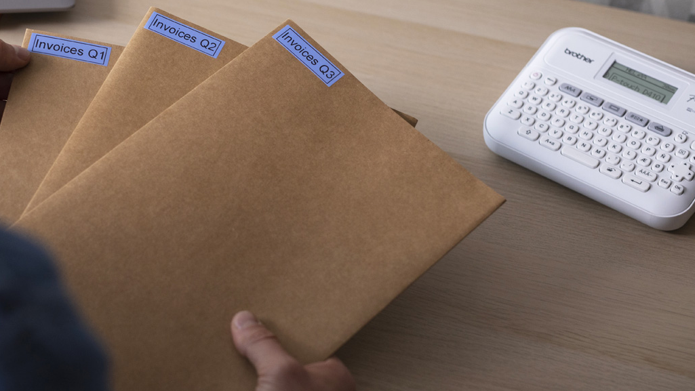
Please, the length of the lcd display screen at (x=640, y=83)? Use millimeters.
62 mm
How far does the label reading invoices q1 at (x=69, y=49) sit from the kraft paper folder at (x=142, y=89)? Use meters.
0.088 m
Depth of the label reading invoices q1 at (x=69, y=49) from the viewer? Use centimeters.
65.5 cm
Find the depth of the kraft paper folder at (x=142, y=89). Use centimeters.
61.5 cm
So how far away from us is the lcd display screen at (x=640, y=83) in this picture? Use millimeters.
699 mm
